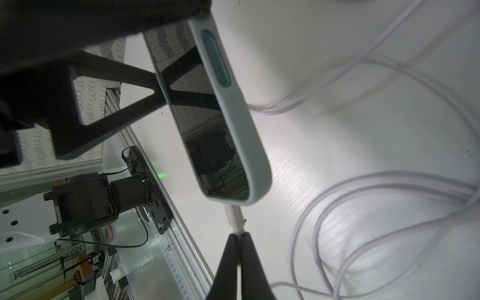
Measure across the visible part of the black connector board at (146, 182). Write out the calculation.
Physical span ≈ 19.8 cm
Edge pixels: (131, 146), (166, 229)
Span in pixels = √((166 - 131)² + (229 - 146)²) = 90 px
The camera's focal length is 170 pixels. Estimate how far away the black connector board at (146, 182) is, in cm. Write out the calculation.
Distance from the camera = focal length · physical span / span in pixels = 170 · 19.8 / 90 = 37.4 cm
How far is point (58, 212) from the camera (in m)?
0.256
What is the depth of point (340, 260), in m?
0.153
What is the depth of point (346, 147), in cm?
13.9
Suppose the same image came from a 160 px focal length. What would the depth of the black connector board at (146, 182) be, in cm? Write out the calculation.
Distance from the camera = focal length · physical span / span in pixels = 160 · 19.8 / 90 = 35.2 cm
